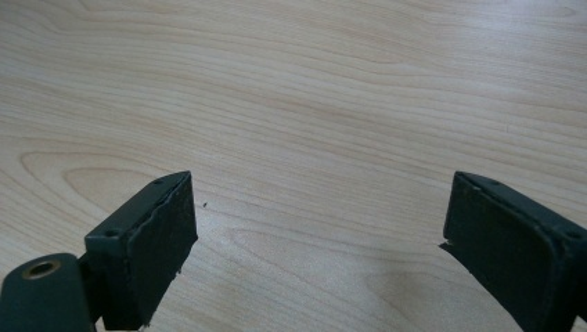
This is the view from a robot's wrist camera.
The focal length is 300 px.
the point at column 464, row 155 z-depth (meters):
0.145
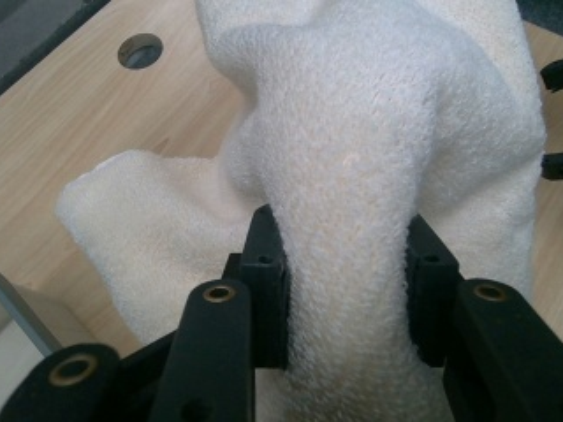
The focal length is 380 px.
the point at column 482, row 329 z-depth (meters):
0.060
